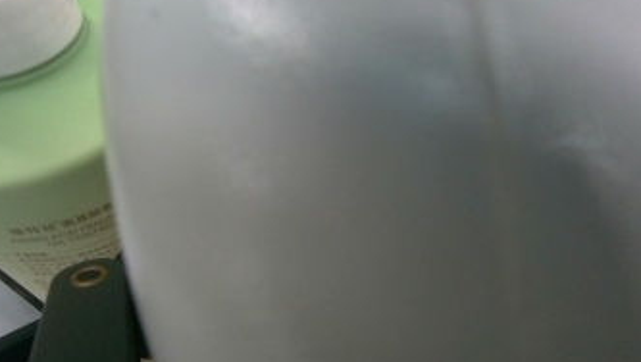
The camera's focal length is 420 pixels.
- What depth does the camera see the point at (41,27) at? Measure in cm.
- About 8.8 cm from the camera.
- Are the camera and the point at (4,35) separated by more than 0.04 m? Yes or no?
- yes
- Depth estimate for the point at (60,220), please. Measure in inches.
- The point at (60,220) sits about 3.6 in away.
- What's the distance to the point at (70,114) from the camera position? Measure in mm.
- That's 92 mm.
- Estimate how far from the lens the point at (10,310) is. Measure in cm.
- The camera is 23.8 cm from the point at (10,310).
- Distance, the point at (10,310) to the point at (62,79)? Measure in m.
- The distance is about 0.216 m.
